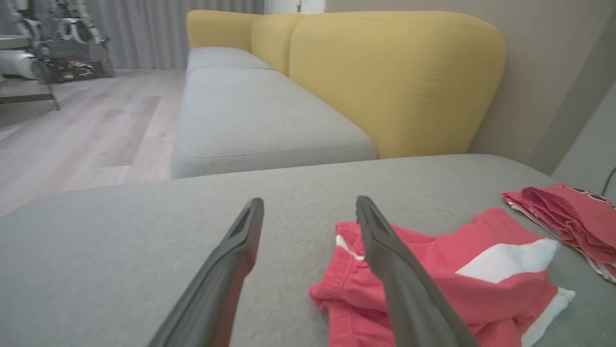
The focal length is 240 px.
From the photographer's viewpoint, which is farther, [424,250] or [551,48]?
[551,48]

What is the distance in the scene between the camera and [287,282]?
237mm

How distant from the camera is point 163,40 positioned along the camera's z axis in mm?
2876

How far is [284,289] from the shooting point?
0.230 meters

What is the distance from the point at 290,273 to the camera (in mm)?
246

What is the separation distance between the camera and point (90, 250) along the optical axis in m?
0.253

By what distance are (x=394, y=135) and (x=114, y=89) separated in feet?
8.356

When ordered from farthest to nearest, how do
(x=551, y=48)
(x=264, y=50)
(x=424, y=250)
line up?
(x=264, y=50)
(x=551, y=48)
(x=424, y=250)

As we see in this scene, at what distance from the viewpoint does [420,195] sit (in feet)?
1.253

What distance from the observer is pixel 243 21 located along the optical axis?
233.7 centimetres

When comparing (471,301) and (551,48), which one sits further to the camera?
(551,48)

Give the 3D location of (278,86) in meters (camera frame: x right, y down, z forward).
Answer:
(-0.133, -0.435, 1.047)

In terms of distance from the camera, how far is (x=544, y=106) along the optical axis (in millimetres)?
603

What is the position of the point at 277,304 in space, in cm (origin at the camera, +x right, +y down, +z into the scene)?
(-2.9, 11.3, 21.8)

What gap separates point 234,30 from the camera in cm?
236.3

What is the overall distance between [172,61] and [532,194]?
3.791 m

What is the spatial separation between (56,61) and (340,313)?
337.0 centimetres

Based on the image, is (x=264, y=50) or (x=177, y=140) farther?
(x=264, y=50)

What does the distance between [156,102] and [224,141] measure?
1.709 meters

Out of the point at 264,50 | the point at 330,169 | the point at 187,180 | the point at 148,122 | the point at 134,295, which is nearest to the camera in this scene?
the point at 134,295

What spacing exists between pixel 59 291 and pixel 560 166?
1.236m

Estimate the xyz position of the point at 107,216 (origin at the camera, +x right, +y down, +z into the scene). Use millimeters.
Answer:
(-265, 43, 302)

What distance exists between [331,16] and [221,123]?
0.802m
